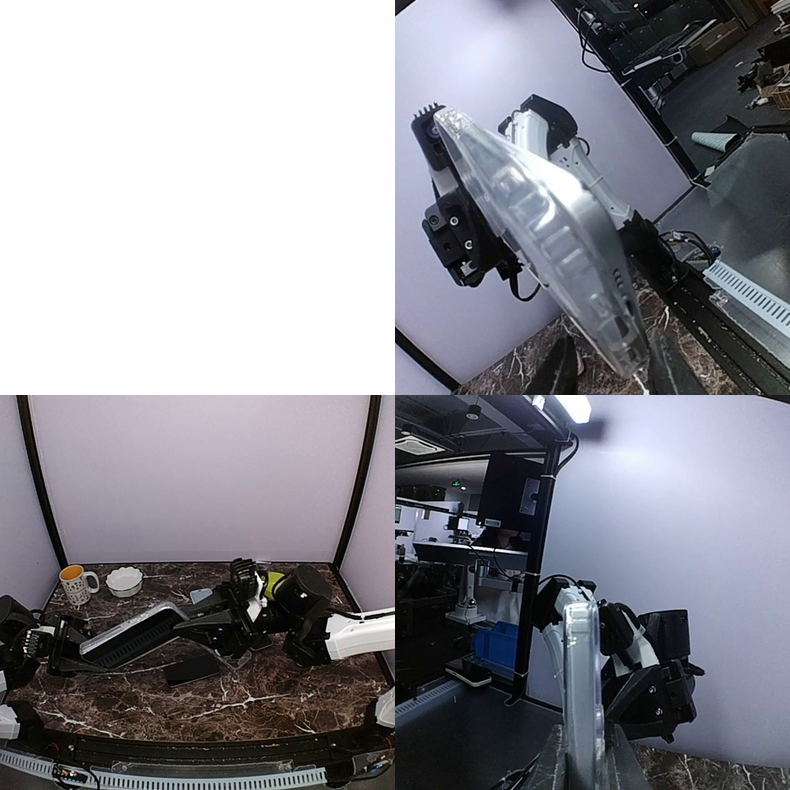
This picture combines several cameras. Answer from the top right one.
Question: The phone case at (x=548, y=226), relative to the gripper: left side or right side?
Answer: Left, I think.

